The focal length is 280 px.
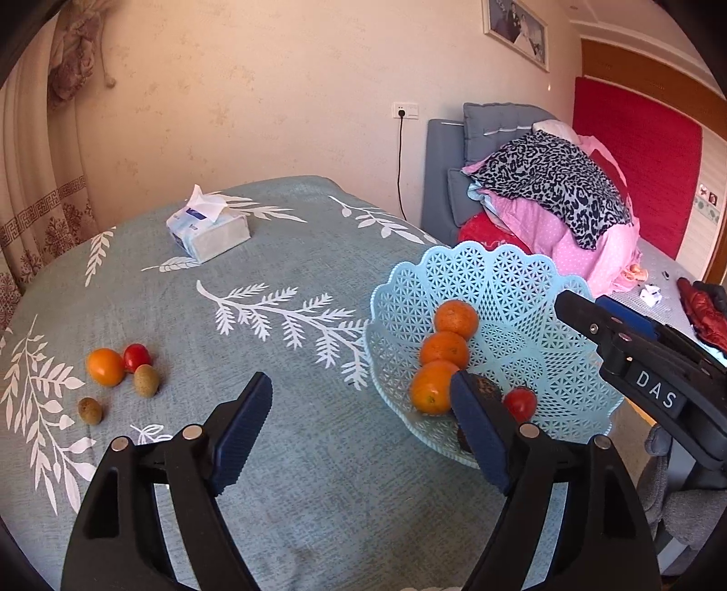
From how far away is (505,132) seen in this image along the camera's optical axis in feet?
4.248

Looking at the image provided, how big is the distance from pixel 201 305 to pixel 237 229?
138mm

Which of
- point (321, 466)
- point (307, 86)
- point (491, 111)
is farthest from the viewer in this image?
point (491, 111)

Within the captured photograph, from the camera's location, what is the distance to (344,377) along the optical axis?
0.219 m

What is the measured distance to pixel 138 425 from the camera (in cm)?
16.2

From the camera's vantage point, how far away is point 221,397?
0.645 ft

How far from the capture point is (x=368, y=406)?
0.199 metres

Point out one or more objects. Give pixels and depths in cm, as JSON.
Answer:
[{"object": "basket", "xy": [523, 291], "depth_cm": 25.0}]

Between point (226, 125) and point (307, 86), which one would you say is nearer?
point (226, 125)

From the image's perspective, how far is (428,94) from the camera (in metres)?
1.230

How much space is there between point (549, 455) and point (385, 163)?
1.519 meters

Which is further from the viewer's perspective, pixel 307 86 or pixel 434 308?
pixel 307 86

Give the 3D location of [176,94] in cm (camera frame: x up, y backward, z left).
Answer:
(79.3, -67.9, 70.8)

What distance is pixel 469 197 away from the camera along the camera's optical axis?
1.365 m

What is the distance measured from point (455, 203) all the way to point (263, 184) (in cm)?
119.3

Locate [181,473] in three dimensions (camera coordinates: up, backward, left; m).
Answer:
(-0.045, -0.052, 0.047)

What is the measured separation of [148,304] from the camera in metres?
0.272

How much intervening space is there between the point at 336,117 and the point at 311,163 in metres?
0.254
